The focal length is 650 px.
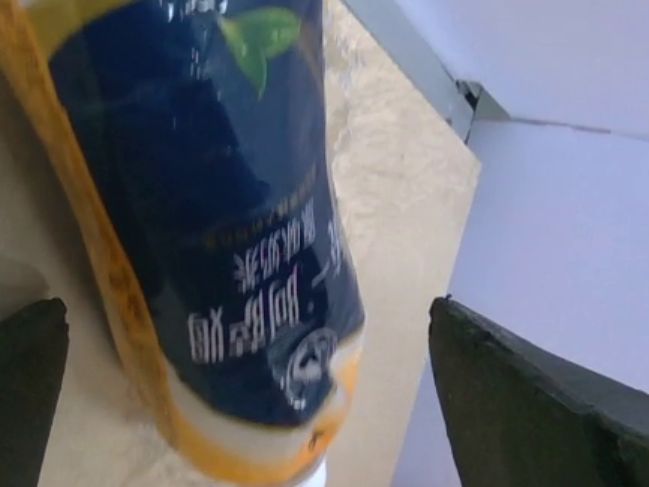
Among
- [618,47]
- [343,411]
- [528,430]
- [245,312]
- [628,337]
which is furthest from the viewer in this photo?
[628,337]

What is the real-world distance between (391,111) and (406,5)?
1.90 inches

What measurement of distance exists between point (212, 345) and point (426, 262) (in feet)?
0.788

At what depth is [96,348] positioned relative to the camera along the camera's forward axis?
0.531ft

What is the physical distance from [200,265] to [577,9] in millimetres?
215

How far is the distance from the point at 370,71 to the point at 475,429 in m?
0.168

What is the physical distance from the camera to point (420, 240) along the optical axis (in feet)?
1.111

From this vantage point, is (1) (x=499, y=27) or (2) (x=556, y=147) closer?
(1) (x=499, y=27)

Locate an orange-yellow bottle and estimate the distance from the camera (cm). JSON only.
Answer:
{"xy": [204, 164], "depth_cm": 10.2}

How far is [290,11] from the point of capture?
10.0 centimetres

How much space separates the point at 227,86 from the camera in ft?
0.315

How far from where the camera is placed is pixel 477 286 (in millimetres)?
421

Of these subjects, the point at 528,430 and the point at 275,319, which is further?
the point at 275,319

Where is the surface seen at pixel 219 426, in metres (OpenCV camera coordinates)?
(-0.023, 0.040, 0.142)

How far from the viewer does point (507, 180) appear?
42.4 cm

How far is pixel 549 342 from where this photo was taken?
0.398 metres

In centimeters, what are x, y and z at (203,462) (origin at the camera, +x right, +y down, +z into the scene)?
(-2.9, 5.2, 15.3)

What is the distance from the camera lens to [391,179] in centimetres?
29.3
